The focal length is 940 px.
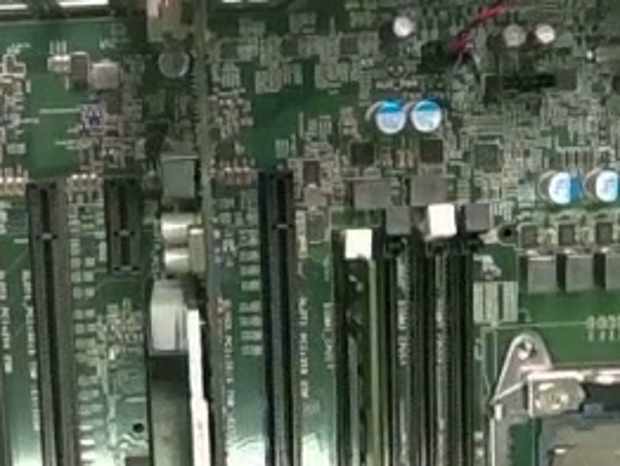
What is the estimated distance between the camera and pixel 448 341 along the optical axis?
0.262 metres

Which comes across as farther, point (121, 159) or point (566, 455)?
point (566, 455)

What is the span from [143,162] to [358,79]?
62 mm

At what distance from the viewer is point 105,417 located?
0.251 m

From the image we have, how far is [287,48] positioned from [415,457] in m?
0.117

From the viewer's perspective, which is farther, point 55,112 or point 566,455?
point 566,455

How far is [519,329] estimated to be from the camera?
0.871ft

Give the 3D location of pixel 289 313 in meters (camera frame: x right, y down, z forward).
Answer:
(-0.006, 0.022, 0.255)

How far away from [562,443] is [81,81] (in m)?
0.165

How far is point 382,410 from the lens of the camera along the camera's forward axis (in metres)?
0.261

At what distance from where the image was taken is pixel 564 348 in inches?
10.54

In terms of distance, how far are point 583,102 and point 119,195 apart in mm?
127

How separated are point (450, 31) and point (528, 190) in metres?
0.048

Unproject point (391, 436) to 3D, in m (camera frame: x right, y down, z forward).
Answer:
(0.022, 0.056, 0.262)

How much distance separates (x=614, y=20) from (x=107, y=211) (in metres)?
0.144

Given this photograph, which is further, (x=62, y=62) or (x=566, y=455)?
(x=566, y=455)

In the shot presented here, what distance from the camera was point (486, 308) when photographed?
0.263 m

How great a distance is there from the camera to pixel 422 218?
9.78 inches

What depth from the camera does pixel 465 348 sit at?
0.263m

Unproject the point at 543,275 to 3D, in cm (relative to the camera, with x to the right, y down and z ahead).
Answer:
(6.2, 1.1, 26.1)

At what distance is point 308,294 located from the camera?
256mm
